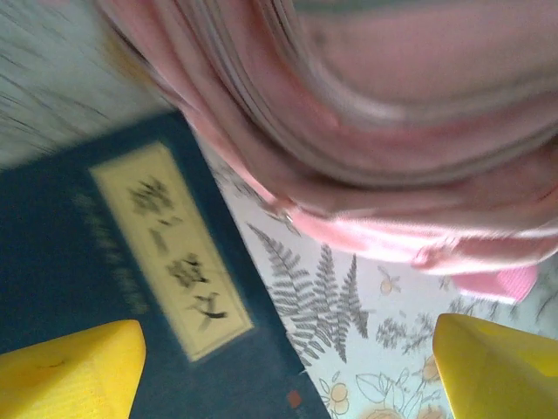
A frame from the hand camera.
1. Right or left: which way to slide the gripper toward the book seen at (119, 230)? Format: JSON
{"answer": "left"}
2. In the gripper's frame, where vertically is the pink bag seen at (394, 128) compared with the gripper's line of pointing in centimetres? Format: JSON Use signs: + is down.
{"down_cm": -3.9}
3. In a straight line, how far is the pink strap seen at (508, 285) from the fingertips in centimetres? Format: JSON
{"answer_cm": 20.8}
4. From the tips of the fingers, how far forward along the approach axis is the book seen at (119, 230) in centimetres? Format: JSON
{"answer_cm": 5.4}
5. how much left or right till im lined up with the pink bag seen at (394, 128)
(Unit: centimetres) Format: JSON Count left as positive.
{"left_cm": -4.7}
